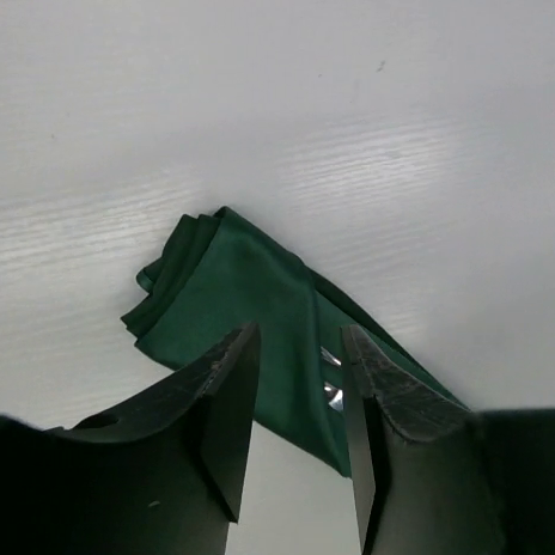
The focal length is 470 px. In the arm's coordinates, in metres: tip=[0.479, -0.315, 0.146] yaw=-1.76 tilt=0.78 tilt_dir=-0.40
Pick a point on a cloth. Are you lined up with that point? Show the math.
Cloth: pixel (221, 275)
Where the gripper would land if it went straight down: (267, 287)
Error right in the image ≈ -0.024 m
Error up in the image ≈ 0.007 m
Image right, in the arm's axes = (cos(yaw), sin(yaw)) = (cos(-1.76), sin(-1.76)) = (-0.188, -0.982)
Image up, in the arm's axes = (-sin(yaw), cos(yaw)) = (0.982, -0.188)
Move = error right · image right + error up · image up = -0.024 · (-0.188, -0.982) + 0.007 · (0.982, -0.188) = (0.011, 0.022) m
New position = tip + move = (0.479, -0.315) + (0.011, 0.022) = (0.490, -0.293) m
Distance to move = √(0.011² + 0.022²) = 0.025 m
Lined up (within 0.02 m)? 0.025 ≥ 0.02, so no
